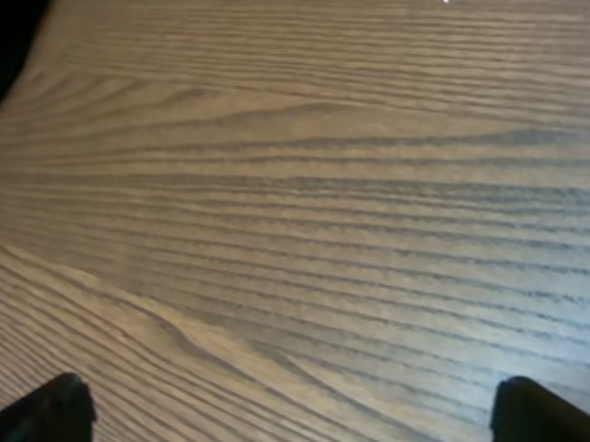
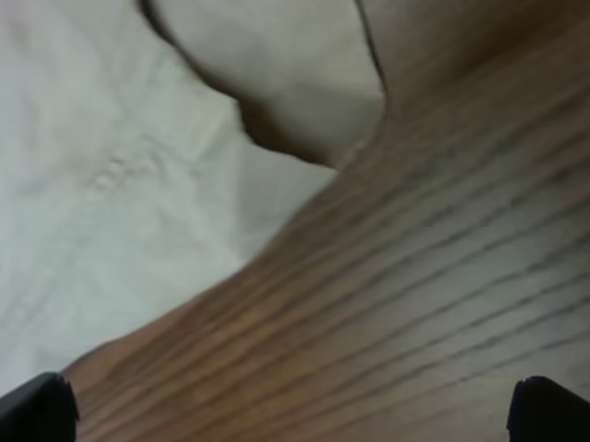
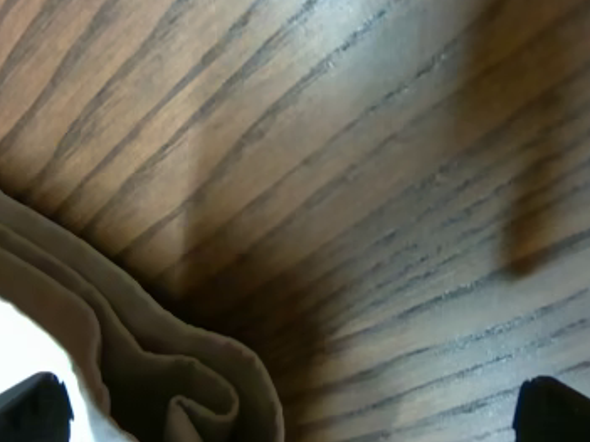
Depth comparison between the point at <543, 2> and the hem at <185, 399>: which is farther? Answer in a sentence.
The hem at <185, 399> is the farther one.
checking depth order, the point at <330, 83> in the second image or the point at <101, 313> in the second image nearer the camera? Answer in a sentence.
Pretty sure it's the point at <330, 83> in the second image.
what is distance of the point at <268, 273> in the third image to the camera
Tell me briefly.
129 mm.
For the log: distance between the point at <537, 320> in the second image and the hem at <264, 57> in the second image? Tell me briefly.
Approximately 117 mm.
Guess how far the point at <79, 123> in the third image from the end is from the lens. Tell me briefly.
About 345 mm from the camera.
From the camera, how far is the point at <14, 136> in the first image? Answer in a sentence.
I'd estimate 369 mm.
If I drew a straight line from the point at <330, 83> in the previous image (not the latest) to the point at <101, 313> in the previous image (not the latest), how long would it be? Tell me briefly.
Looks like 120 mm.
